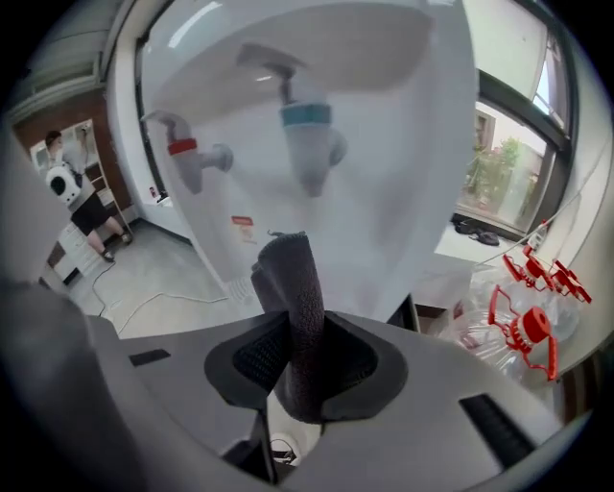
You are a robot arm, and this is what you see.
the surface at (x=351, y=176) distance to camera (mm) ... 105
farther of the surface at (x=247, y=174) and the surface at (x=352, y=321) ... surface at (x=247, y=174)
the surface at (x=341, y=179) vs the surface at (x=345, y=322) depth delta (mm) ... 24
straight-line distance the surface at (x=247, y=174) to the surface at (x=212, y=302) (mm) ... 824
the surface at (x=212, y=302) or the surface at (x=203, y=254) in front ... surface at (x=203, y=254)
line length the surface at (x=345, y=322) to the surface at (x=352, y=321) (mm) ... 5
3D distance between the surface at (x=351, y=176) and the surface at (x=341, y=179) (mm) ... 9
